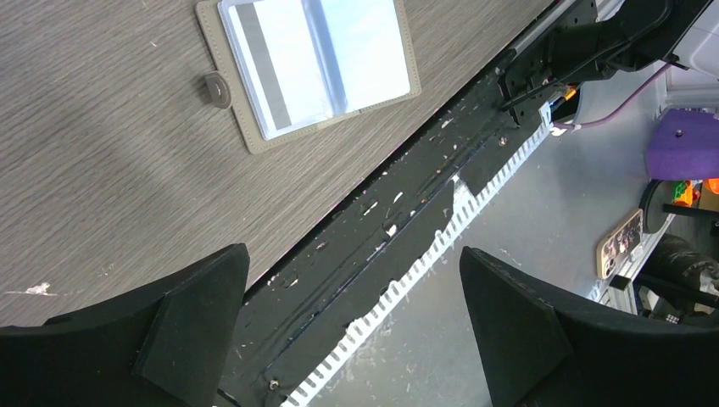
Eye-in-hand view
### The surface at column 698, row 176 — depth?
Roughly 62.7 centimeters.

### camera to the surface at column 562, row 359 distance pls
Roughly 7.5 centimeters.

### Along the viewing direction, how far away is the surface at column 392, row 64?
Roughly 29.7 centimeters.

### Looking at this photo, would you say the surface at column 253, row 319 is nearer to the camera than the surface at column 36, row 47?
No.

